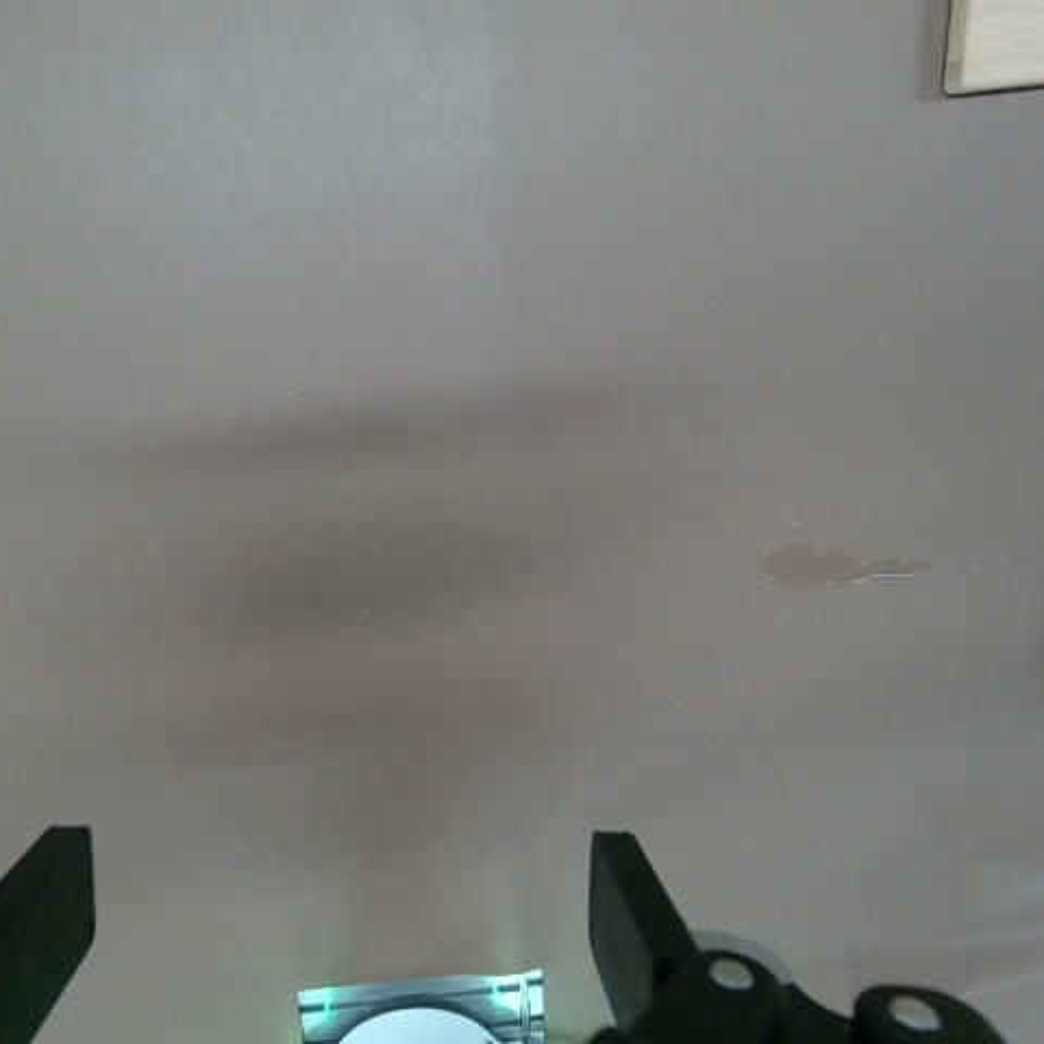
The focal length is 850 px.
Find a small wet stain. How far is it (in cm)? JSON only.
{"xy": [794, 566], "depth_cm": 55.5}
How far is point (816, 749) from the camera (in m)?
0.60
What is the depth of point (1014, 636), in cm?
57.9
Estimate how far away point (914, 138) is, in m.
0.47
